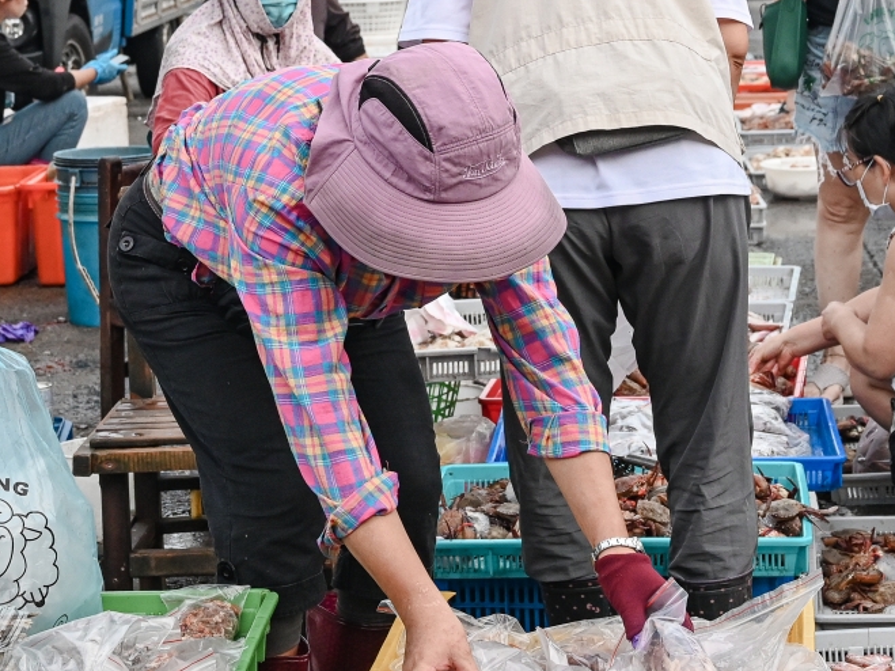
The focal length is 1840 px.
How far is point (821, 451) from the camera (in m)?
4.914
